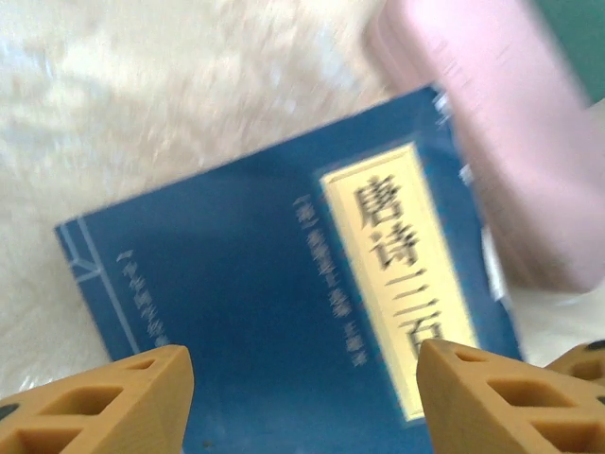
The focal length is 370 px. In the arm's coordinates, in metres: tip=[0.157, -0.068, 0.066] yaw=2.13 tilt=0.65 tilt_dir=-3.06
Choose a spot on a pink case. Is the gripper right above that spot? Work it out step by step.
Pink case: pixel (501, 142)
Going straight down, the gripper lands at: (277, 342)
Offset right in the picture ≈ 0.093 m
Offset up in the picture ≈ 0.075 m
Picture right, in the arm's axes = (cos(yaw), sin(yaw)) = (cos(2.13), sin(2.13)) = (-0.531, 0.848)
Picture up, in the arm's axes = (-sin(yaw), cos(yaw)) = (-0.848, -0.531)
Move = offset right · picture right + offset up · picture up = 0.093 · (-0.531, 0.848) + 0.075 · (-0.848, -0.531) = (-0.113, 0.039) m
Target = tip + move = (0.157, -0.068) + (-0.113, 0.039) = (0.044, -0.029) m
Length of the move = √((-0.113)² + 0.039²) = 0.120 m
Lined up (within 0.02 m)? 0.120 ≥ 0.02, so no
